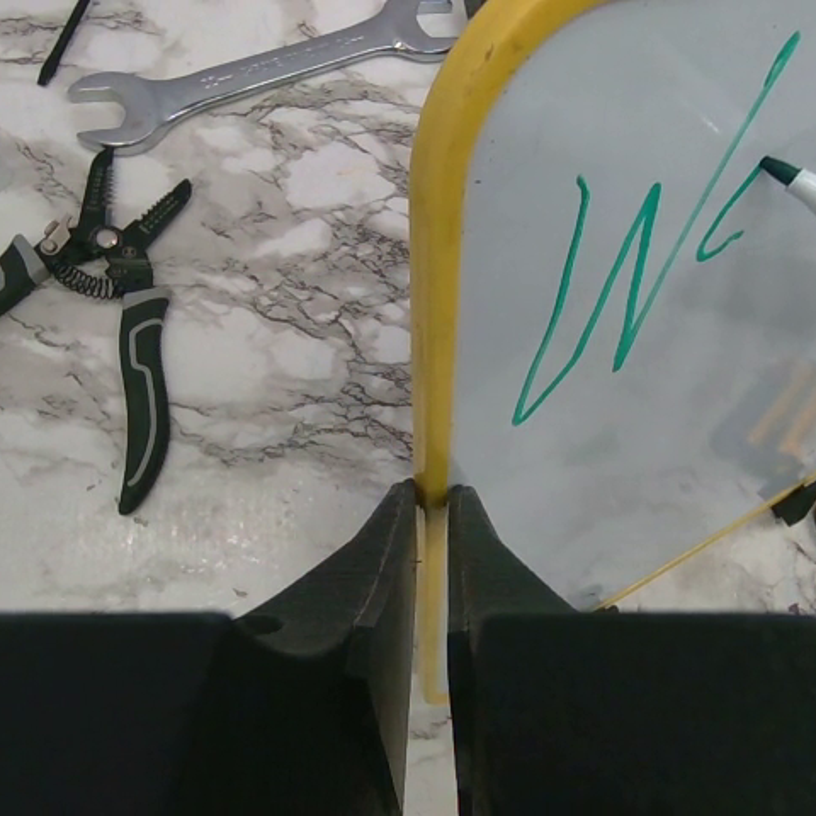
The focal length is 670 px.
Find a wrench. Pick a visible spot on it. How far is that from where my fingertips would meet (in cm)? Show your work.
Where the fingertips would meet: at (435, 500), depth ≈ 14.9 cm
Wrench: at (157, 102), depth ≈ 33.7 cm
Ahead = object depth - fingertip depth = 33.7 - 14.9 = 18.8 cm
Right of the fingertips ≈ -15.1 cm
Down from the fingertips ≈ -17.9 cm
Total distance = sqrt(ahead^2 + right^2 + down^2) = sqrt(18.8^2 + (-15.1)^2 + (-17.9)^2) = 30.0 cm
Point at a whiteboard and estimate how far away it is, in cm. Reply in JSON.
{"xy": [587, 500], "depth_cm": 19.4}
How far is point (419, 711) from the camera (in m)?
0.304
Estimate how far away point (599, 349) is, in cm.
13.6
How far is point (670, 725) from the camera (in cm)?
3.1
